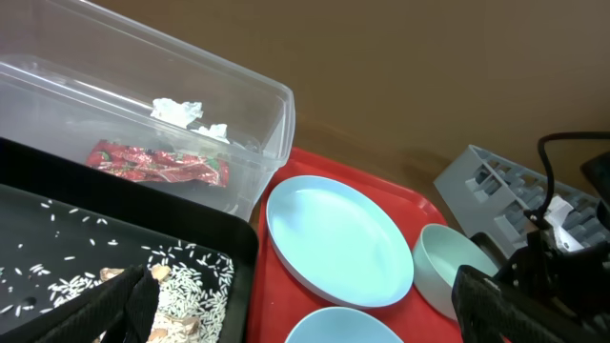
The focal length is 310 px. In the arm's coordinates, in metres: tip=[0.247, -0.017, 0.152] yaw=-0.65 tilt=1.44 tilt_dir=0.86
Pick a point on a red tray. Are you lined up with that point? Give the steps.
Red tray: at (284, 301)
Where the gripper would land, going straight down: below the picture
Gap right in the picture ≈ 0.054 m
Gap up in the picture ≈ 0.103 m
Picture right, in the arm's axes = (cos(yaw), sin(yaw)) = (cos(-0.65), sin(-0.65)) = (0.796, -0.605)
Picture up, in the arm's axes = (-sin(yaw), cos(yaw)) = (0.605, 0.796)
Move = gap right × picture right + gap up × picture up = 0.054 × (0.796, -0.605) + 0.103 × (0.605, 0.796) = (0.105, 0.049) m
Target = tip + move = (0.247, -0.017) + (0.105, 0.049) = (0.352, 0.032) m
Distance to move = √(0.105² + 0.049²) = 0.116 m
Lined up (within 0.02 m)? 0.116 ≥ 0.02, so no
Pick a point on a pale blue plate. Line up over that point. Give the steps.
Pale blue plate: at (339, 244)
Where the gripper would land, going straight down: below the picture
Gap right in the picture ≈ 0.117 m
Gap up in the picture ≈ 0.193 m
Picture right, in the arm's axes = (cos(yaw), sin(yaw)) = (cos(-0.65), sin(-0.65)) = (0.796, -0.605)
Picture up, in the arm's axes = (-sin(yaw), cos(yaw)) = (0.605, 0.796)
Move = gap right × picture right + gap up × picture up = 0.117 × (0.796, -0.605) + 0.193 × (0.605, 0.796) = (0.210, 0.083) m
Target = tip + move = (0.247, -0.017) + (0.210, 0.083) = (0.457, 0.066) m
Distance to move = √(0.210² + 0.083²) = 0.226 m
Lined up already (within 0.02 m)? 0.226 ≥ 0.02, so no
